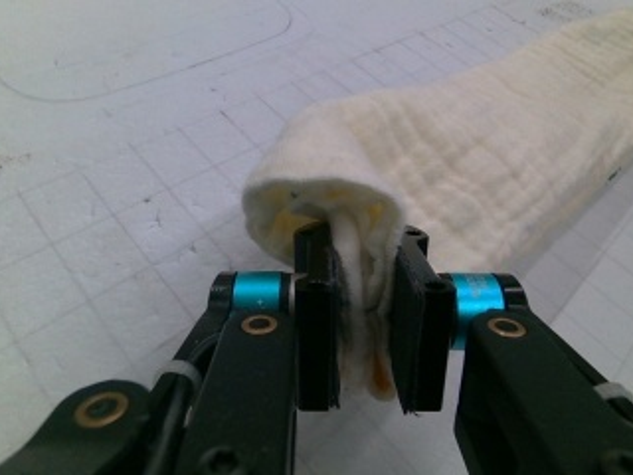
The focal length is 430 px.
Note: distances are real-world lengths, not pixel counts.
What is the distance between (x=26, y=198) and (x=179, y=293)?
0.202ft

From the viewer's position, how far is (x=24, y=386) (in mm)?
107

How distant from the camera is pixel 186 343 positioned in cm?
7.4

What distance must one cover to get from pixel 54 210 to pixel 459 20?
0.250 m

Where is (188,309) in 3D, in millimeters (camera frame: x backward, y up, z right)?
(-127, -21, -38)

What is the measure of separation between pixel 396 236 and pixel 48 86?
0.520 ft

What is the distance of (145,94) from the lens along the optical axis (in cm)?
17.7

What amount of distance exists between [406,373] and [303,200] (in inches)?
1.67

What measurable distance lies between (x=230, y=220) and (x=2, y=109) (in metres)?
0.098

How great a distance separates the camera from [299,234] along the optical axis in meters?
0.093

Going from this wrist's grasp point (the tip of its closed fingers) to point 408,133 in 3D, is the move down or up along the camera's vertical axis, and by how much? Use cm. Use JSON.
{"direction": "up", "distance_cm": 4.2}

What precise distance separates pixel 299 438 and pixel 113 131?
0.420ft

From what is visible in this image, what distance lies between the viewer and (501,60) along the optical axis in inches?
8.09

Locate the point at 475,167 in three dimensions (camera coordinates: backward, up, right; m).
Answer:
(-0.142, 0.023, 0.053)

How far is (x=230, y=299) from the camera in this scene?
0.082 metres

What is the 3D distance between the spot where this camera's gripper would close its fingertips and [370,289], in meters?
0.020

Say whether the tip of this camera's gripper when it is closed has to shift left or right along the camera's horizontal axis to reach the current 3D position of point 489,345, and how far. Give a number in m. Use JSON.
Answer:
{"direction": "right", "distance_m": 0.017}

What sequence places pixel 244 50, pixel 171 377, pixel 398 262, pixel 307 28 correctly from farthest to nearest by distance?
pixel 307 28
pixel 244 50
pixel 398 262
pixel 171 377

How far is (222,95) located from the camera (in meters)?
0.185

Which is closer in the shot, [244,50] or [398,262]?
[398,262]

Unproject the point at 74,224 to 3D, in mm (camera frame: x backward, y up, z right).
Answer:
(-136, 4, -77)

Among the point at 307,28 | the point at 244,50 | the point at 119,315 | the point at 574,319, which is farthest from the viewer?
the point at 307,28

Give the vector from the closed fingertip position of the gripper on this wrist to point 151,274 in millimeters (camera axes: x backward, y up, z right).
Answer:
(-17, -4, -60)

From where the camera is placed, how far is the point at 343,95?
0.655 feet

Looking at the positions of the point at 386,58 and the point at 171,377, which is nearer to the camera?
the point at 171,377

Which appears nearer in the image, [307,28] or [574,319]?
[574,319]

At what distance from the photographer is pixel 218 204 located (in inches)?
5.93
